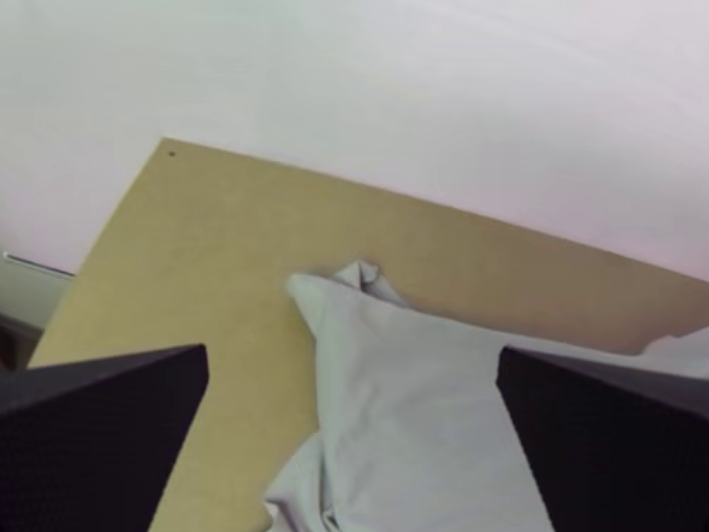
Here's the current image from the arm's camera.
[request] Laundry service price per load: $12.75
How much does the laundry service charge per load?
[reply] $12.75 per load
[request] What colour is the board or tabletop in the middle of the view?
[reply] Tan or light brown
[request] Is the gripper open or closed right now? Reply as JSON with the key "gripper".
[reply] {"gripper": "open"}
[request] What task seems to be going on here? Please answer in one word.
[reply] Folding
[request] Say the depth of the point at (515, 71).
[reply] 44.3 cm
